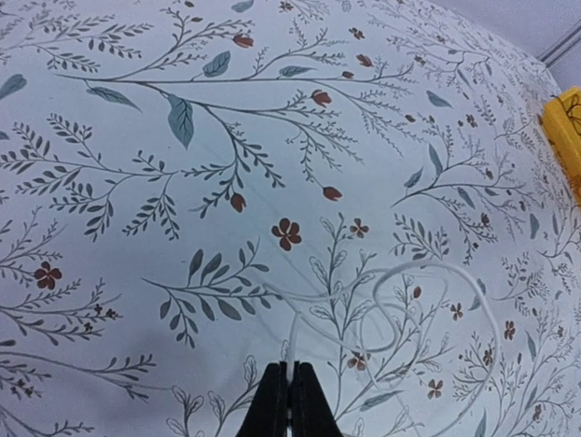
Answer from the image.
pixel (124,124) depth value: 16 cm
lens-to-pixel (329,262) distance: 17 cm
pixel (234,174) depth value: 17 cm
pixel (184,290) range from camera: 14 cm
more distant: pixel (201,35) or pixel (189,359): Pixel (201,35)
